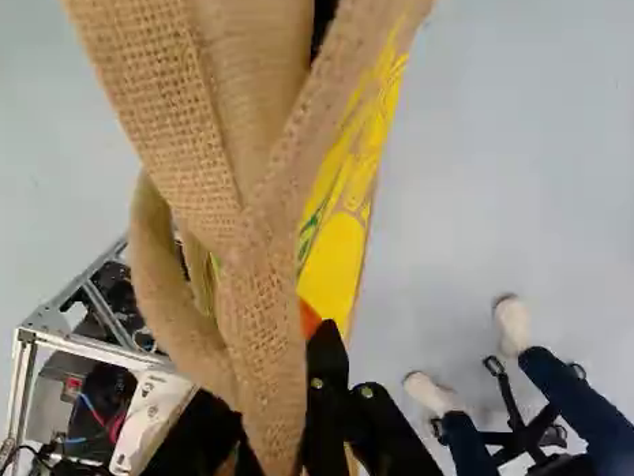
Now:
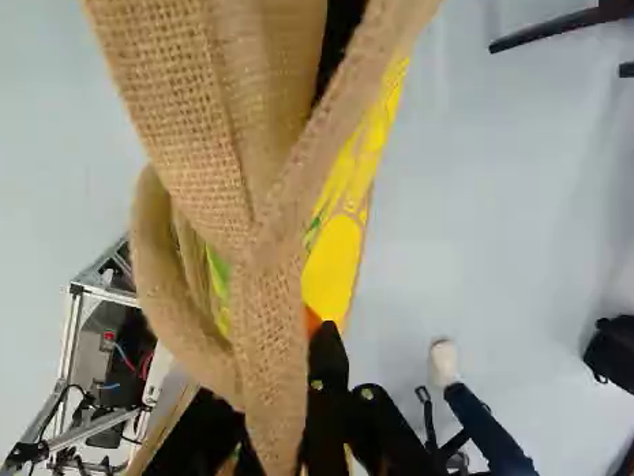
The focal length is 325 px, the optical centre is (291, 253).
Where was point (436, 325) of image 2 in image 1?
[495, 283]
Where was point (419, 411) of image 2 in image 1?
[492, 386]
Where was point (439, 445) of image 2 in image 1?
[526, 422]
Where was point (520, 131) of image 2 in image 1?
[560, 2]
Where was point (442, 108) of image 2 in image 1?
out of view
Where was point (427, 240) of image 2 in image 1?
[462, 177]
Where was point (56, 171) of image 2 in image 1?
[6, 192]
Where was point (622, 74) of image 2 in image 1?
out of view
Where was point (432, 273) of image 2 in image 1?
[477, 218]
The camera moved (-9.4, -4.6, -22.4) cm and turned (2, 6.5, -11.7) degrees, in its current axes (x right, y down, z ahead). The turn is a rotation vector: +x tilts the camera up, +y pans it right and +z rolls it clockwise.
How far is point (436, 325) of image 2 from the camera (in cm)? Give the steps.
Match in image 1: (495, 283)
Lens distortion: small
Without the rotation = (495, 283) rotated by (-2, -6.5, 11.7) degrees = (437, 327)
Parallax in y = 327 - 325 = 2 px, too small to triangulate
Depth by eye ≈ 144.7 cm
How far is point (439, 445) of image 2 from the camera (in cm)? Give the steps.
Match in image 1: (526, 422)
Lens distortion: small
Without the rotation = (526, 422) rotated by (-2, -6.5, 11.7) degrees = (441, 464)
Parallax in y = 464 - 445 = 19 px
Pixels from centre = 464 - 253 = 211 px
Depth = (focal length · move down - pixels from centre · move ahead) / parallax = (325 · (-4.6) - 211 · (-22.4)) / 19 = (-1495 - (-4726.4)) / 19 = 3231.4 / 19 = 170.1 cm
